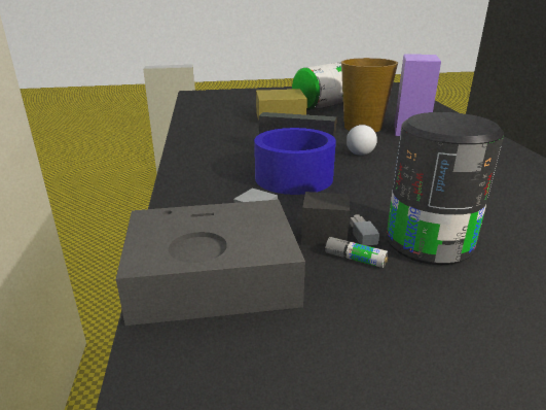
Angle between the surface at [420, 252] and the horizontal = 90°
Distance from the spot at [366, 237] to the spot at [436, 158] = 9.6 cm
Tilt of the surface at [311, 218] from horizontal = 90°
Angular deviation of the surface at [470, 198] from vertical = 0°
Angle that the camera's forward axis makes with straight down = 64°
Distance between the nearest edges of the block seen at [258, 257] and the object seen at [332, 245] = 3.4 cm
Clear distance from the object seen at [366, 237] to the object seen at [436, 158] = 0.8 cm
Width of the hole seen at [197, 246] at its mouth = 4.3 cm
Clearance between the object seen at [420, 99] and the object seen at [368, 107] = 0.7 cm
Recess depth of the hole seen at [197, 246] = 0.4 cm
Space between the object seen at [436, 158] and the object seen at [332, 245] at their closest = 1.6 cm
